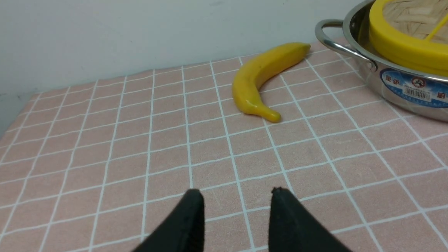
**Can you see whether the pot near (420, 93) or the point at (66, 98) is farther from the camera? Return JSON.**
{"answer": "point at (66, 98)"}

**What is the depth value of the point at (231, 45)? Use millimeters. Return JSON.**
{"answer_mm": 545}

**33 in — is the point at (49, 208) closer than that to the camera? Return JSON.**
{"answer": true}

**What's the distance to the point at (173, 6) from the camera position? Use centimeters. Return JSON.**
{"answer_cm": 49.5}

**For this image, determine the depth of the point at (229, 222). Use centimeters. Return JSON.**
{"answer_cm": 30.0}

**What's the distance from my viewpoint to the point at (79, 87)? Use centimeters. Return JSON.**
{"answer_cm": 54.7}

